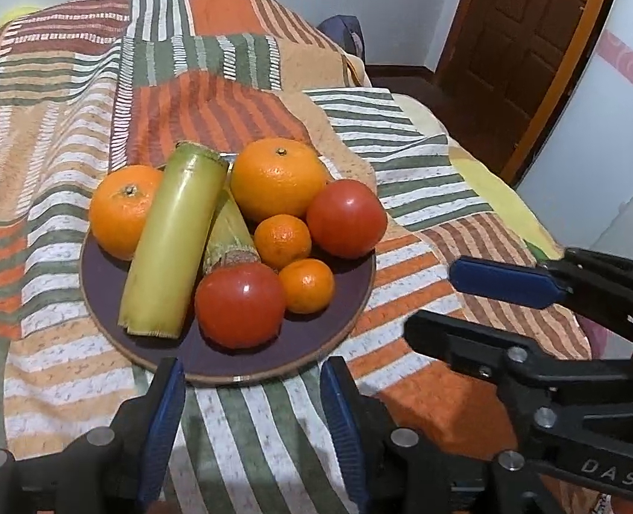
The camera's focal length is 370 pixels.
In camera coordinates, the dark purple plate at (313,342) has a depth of 0.198 meters.
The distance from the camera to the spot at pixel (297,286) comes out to 0.202 meters.
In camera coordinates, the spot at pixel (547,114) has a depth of 1.012 meters.
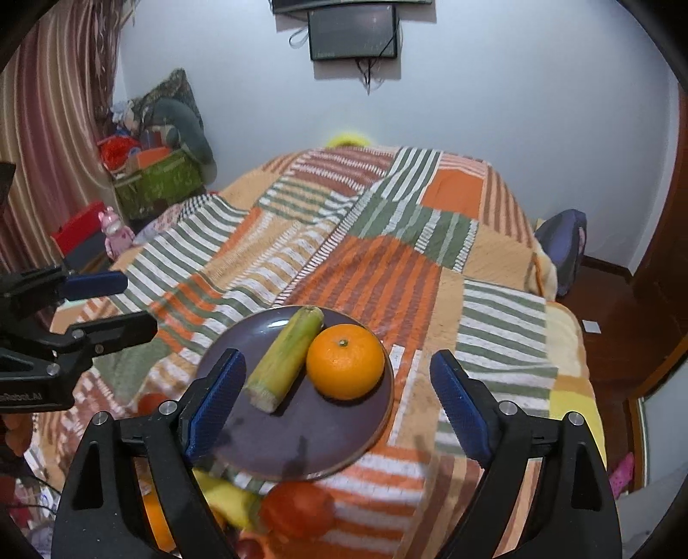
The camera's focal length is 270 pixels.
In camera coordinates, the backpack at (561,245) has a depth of 0.924 meters.
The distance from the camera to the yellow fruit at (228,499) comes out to 0.135 meters.
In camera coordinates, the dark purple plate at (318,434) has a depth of 0.199 meters.
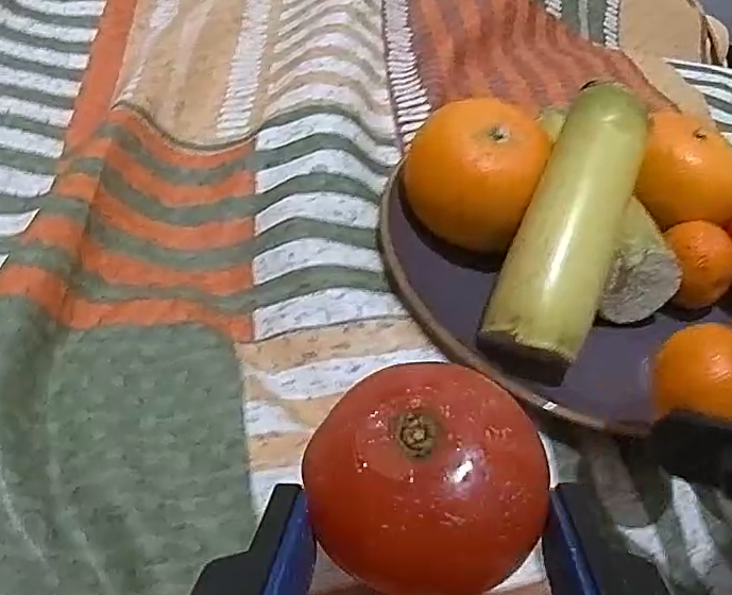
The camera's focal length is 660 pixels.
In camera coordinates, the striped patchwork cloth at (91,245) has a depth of 0.226 meters.
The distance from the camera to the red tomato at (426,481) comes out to 0.103 meters.
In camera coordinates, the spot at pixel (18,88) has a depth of 0.285 meters.
